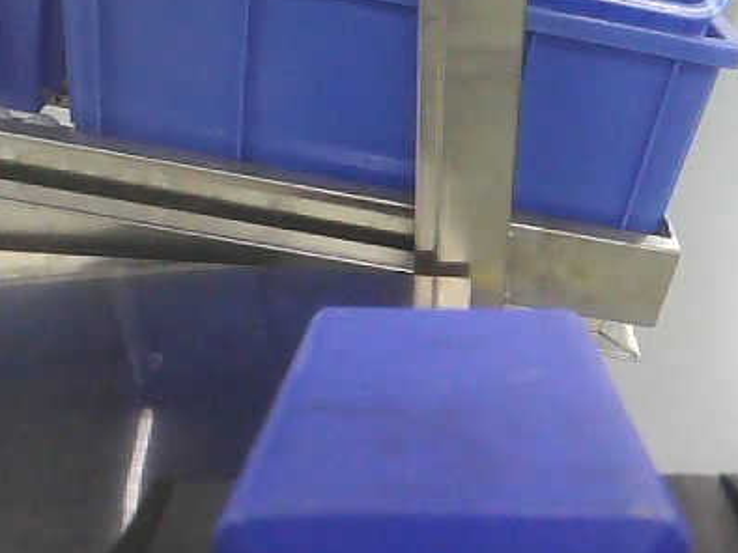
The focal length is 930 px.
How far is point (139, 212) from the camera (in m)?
0.633
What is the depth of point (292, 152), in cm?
65.7
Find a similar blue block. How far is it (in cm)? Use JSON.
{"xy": [453, 533], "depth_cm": 7.7}
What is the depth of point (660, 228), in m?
0.684
